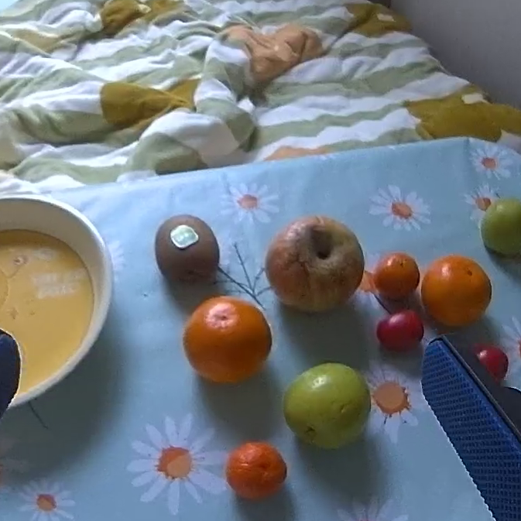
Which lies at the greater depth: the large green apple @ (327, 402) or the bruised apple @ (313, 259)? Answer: The bruised apple.
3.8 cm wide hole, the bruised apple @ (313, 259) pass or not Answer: No.
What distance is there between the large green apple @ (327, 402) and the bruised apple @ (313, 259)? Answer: 10.2 cm.
